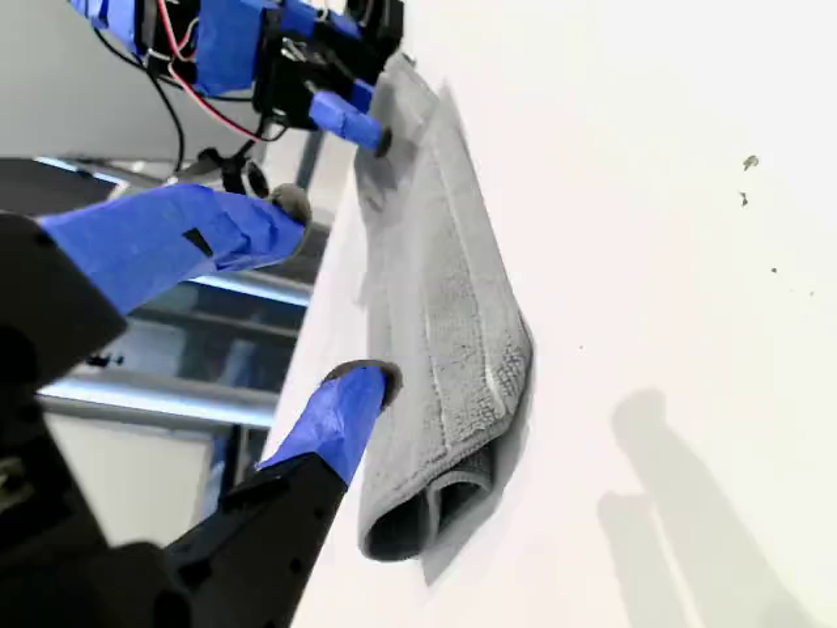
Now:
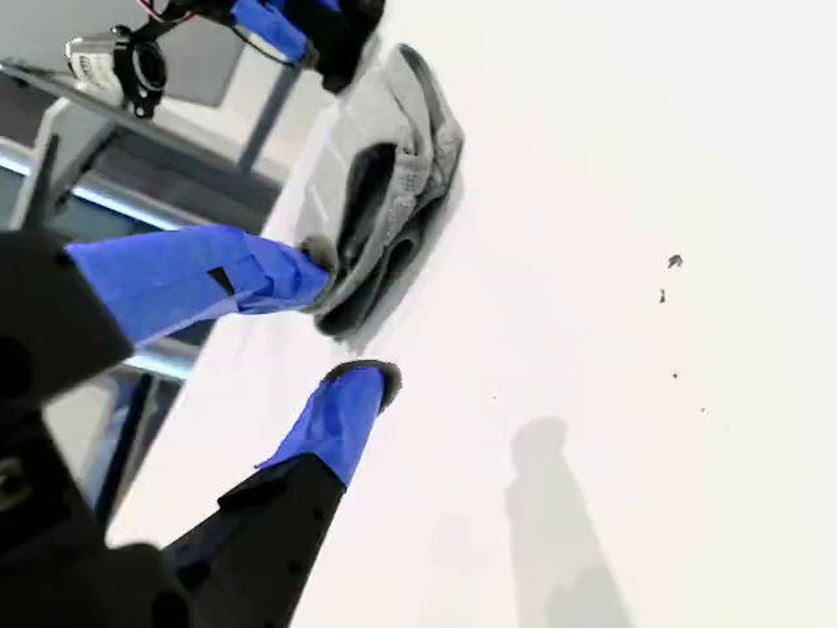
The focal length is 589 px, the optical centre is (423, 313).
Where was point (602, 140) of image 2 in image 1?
[680, 91]
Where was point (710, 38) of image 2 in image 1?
out of view
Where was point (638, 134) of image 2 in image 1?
[719, 74]
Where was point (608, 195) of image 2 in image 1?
[698, 140]
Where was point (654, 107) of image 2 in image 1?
[731, 45]
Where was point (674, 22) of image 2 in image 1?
out of view
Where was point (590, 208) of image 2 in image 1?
[680, 158]
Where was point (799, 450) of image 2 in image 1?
out of view
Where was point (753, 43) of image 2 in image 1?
out of view
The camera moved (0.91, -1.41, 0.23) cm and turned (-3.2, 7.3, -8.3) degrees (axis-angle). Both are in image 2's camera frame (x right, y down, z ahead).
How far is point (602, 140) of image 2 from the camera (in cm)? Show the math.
Same point in image 1: (680, 91)
Lens distortion: small
Without the rotation = (680, 91) rotated by (3.2, -7.3, 8.3) degrees = (630, 98)
Shift in y = 98 - 140 = -42 px
Pixels from centre = 98 - 313 = -215 px
Depth = (focal length × move down - pixels from centre × move ahead) / shift = (589 × (-1.41) - (-215) × 0.23) / (-42) = (-830.49 - (-49.45)) / (-42) = -781.04 / (-42) = 18.6 cm
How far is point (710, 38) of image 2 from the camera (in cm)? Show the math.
Same point in image 1: out of view, so can't triangulate
Depth ≈ 15.9 cm
